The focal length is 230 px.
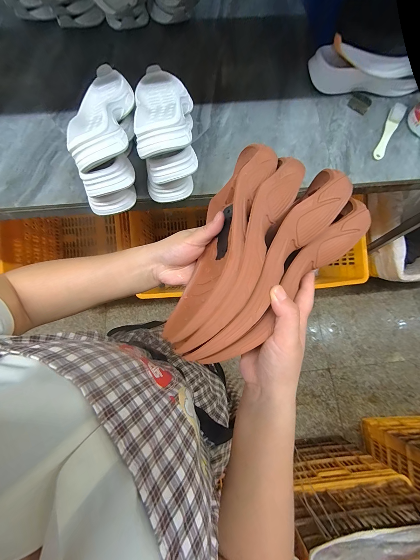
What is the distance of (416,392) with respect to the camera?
4.250 feet

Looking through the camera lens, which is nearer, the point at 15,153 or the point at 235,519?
the point at 235,519

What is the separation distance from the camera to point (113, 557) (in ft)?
0.400

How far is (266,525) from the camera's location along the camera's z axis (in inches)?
8.69

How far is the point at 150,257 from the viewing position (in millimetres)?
299

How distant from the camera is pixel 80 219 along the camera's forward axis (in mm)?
1330

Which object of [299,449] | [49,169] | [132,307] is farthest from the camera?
[132,307]

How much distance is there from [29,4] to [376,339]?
193.7 centimetres

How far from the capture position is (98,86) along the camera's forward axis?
1.567ft

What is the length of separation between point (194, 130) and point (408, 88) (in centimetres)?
52.4

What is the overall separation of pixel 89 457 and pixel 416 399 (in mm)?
1761

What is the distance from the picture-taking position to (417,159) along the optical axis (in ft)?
1.728

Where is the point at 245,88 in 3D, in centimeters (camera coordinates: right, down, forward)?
(9.1, -49.3, 59.6)

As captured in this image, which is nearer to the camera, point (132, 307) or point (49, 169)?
point (49, 169)

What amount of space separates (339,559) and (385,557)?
9.9 cm

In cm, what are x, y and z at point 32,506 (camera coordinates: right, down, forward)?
(-9.5, 12.2, 12.5)

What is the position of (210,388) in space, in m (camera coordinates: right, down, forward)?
(0.001, 0.186, 0.398)

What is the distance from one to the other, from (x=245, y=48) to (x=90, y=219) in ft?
3.647

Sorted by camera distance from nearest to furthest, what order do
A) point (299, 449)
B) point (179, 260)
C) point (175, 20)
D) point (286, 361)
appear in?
point (286, 361) < point (179, 260) < point (175, 20) < point (299, 449)

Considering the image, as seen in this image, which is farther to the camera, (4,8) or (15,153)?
(4,8)

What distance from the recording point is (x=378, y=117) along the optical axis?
0.555 metres

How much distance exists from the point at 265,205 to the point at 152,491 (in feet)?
0.805

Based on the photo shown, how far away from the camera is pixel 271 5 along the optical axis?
658 millimetres
